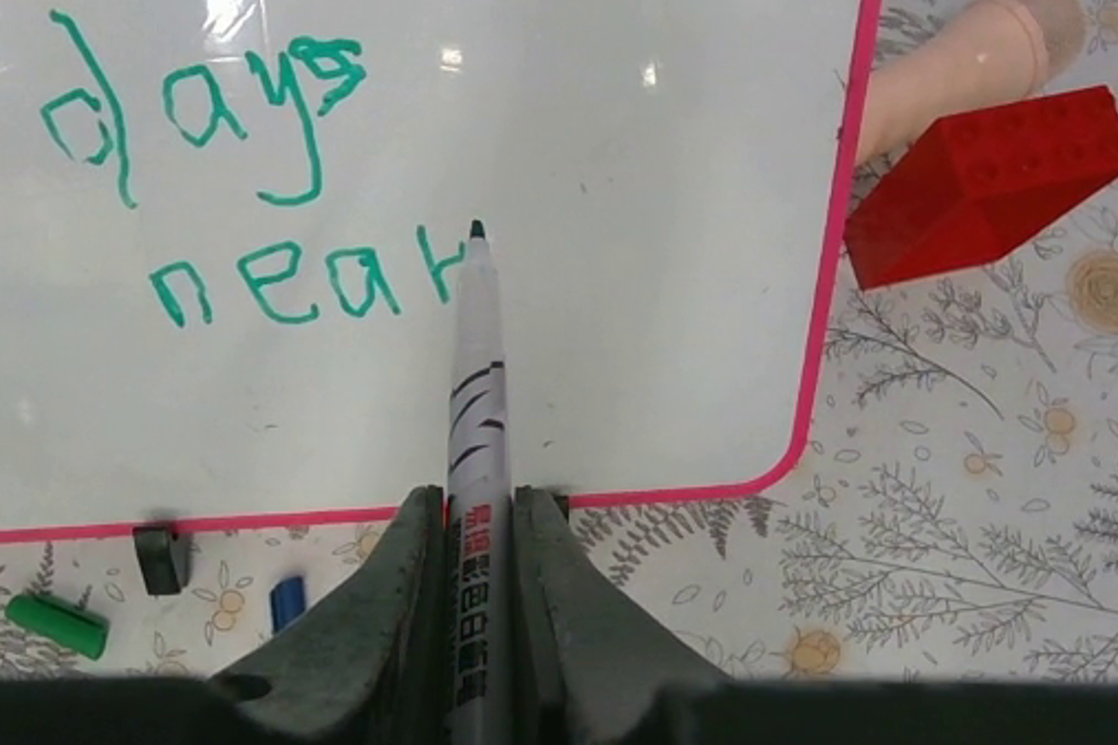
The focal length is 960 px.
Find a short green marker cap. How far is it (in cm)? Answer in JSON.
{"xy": [38, 613], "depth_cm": 37.6}
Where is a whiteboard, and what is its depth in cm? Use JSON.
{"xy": [115, 102], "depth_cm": 27.9}
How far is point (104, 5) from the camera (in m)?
0.264
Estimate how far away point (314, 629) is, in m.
0.091
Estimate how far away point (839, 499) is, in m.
0.395
